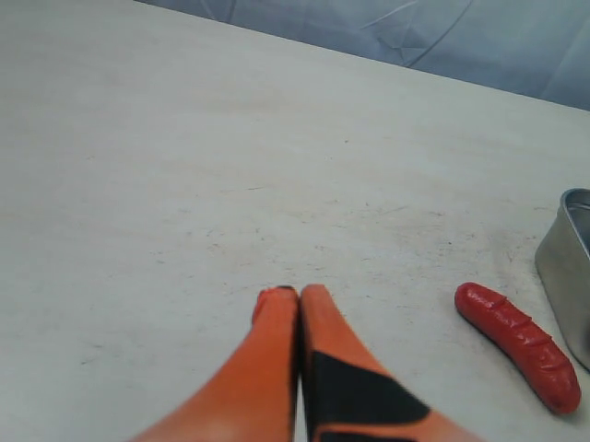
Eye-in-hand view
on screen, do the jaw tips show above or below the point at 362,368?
Above.

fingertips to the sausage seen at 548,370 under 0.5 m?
Yes.

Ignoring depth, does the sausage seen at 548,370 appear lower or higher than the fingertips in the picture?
Lower.

